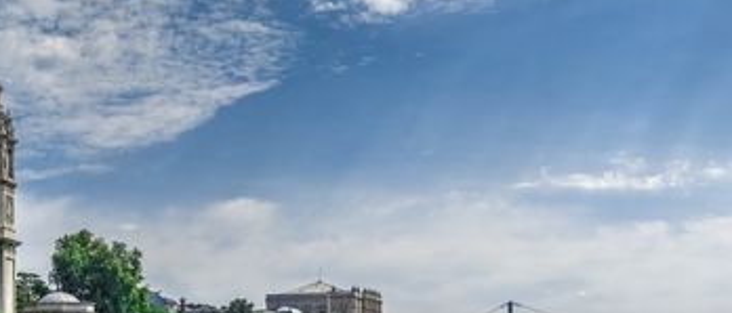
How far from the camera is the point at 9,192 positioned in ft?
213

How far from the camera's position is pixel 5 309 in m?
63.8

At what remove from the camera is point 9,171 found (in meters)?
65.2

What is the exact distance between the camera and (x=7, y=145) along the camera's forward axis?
64.9m
